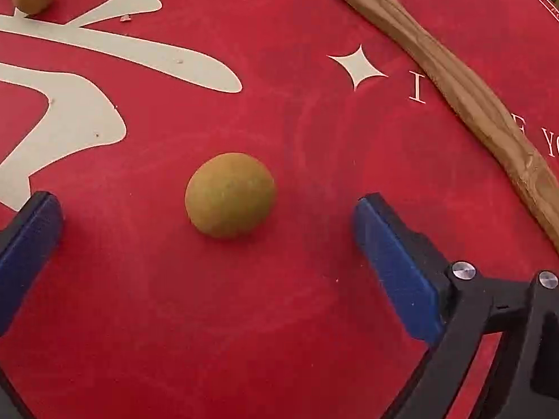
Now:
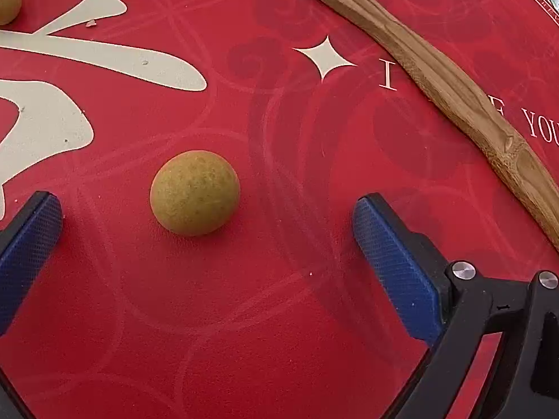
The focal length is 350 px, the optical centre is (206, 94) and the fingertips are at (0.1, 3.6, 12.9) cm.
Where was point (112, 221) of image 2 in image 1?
[141, 220]
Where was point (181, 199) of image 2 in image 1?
[219, 201]
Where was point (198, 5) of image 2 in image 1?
[233, 7]
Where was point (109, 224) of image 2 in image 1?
[138, 222]
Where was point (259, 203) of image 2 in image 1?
[291, 209]
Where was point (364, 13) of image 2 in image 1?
[396, 24]
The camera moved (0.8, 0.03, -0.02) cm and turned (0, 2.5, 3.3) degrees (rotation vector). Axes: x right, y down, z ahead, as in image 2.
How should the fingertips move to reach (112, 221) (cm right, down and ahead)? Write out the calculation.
Match in image 1: (141, 220)
Lens distortion: too large to triangulate
Depth by eye ~ 11.1 cm
Right of the camera ~ -3.2 cm
Down from the camera ~ 4.4 cm
From the fingertips = (right, down, depth) - fingertips = (-3.2, 4.4, 11.1) - (0.1, 3.6, 12.9) = (-3.3, 0.8, -1.8) cm
Between the fingers? maybe
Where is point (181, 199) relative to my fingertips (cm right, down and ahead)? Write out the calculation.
Match in image 1: (219, 201)
Lens distortion: small
Without the rotation = (219, 201) rotated by (0, -2.5, -3.3) degrees = (210, 200)
Disparity in x = 210 - 181 = 29 px
Pixels from centre = 210 - 206 = 4 px
Depth = (focal length * move right - pixels from centre * move ahead) / disparity = (350 * 0.8 - 4 * (-0.02)) / 29 = (280 - (-0.08)) / 29 = 280.08 / 29 = 9.7 cm
Right of the camera = (x - centre x) * depth / focal length = (181 - 206) * 9.7 / 350 = -0.7 cm
Down from the camera = (y - centre y) * depth / focal length = (199 - 94) * 9.7 / 350 = 2.9 cm
From the fingertips = (right, down, depth) - fingertips = (-0.7, 2.9, 9.7) - (0.1, 3.6, 12.9) = (-0.8, -0.7, -3.2) cm
Between the fingers? maybe
